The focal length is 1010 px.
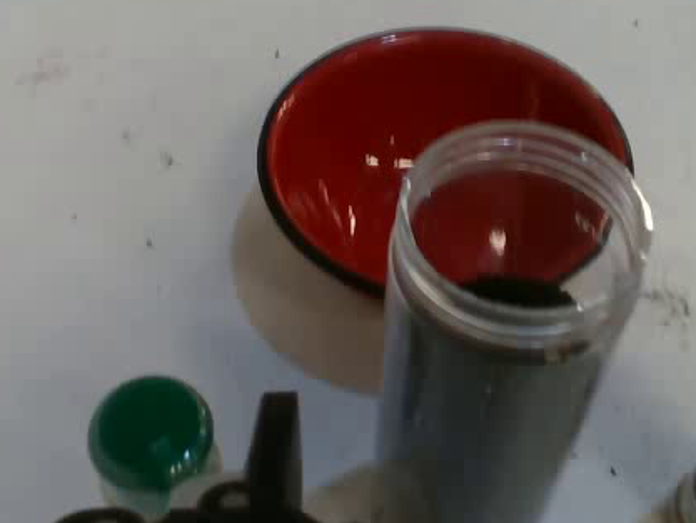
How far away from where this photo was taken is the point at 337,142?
1.552ft

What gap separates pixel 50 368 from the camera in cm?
42.9

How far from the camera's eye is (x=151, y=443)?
0.979 feet

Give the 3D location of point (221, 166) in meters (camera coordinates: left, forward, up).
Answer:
(0.063, 0.499, 0.047)

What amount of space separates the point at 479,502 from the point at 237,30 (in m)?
0.34

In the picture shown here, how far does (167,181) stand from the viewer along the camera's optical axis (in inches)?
19.39

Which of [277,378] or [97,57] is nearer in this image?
[277,378]

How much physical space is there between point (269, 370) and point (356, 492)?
0.07 m

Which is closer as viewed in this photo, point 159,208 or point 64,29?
point 159,208

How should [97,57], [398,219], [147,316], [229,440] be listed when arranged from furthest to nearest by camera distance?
[97,57], [147,316], [229,440], [398,219]

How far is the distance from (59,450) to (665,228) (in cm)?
29.0

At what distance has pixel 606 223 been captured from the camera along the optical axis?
271 millimetres

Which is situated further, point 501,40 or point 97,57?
point 97,57

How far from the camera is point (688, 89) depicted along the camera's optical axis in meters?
0.54

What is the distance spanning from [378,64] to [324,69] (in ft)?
0.09

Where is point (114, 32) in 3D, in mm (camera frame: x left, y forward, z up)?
(129, 556, 127)

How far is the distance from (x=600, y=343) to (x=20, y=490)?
0.25 metres

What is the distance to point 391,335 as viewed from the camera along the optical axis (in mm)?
282

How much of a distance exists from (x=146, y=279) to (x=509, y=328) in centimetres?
25.2

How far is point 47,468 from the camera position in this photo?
403 mm

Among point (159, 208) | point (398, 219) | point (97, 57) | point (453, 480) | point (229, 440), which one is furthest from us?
point (97, 57)

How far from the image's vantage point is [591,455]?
41.0 cm

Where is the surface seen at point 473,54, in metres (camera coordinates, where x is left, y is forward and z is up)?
(-0.059, 0.477, 0.098)
